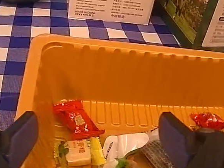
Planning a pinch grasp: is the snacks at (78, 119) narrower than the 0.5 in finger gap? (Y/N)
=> N
